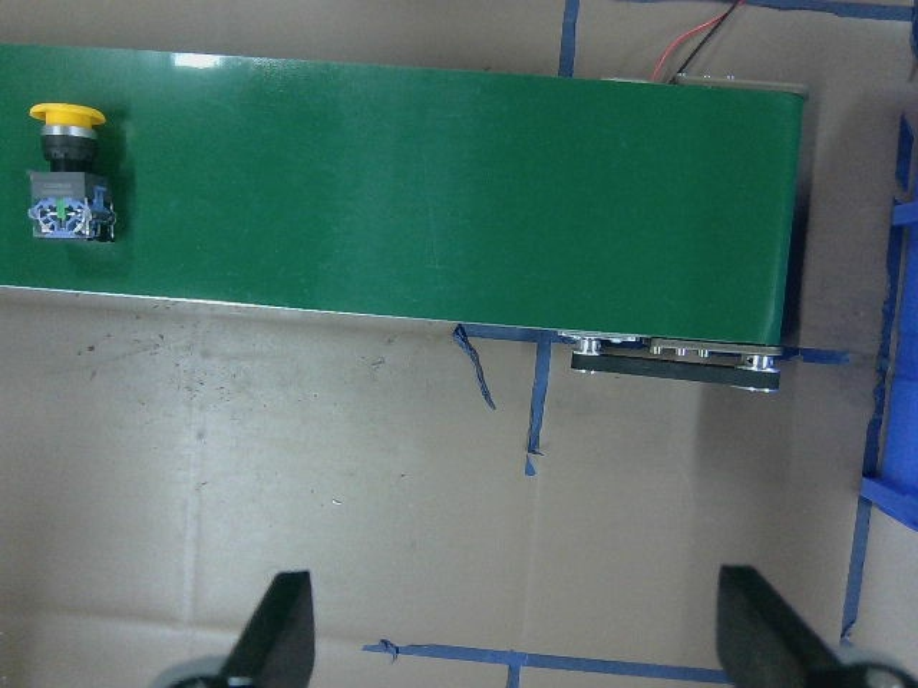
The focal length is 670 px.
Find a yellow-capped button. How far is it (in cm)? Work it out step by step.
Position in the image: (52, 113)
Edge pixels: (29, 112), (105, 118)
Size in the image = √((105 − 29)² + (118 − 112)²) = 76 px
True size ≈ 4.4 cm
Depth = focal length × true size / size in the image = 670 × 4.4 / 76 = 38.8 cm
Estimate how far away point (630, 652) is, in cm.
48.2
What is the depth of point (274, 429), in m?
0.483
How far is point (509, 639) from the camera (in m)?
0.485
